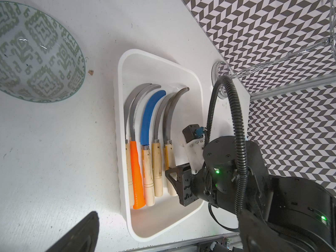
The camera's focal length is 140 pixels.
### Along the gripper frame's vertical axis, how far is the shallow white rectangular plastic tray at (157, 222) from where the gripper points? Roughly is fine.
9 inches down

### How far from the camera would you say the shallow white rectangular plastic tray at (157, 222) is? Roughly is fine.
approx. 13 inches

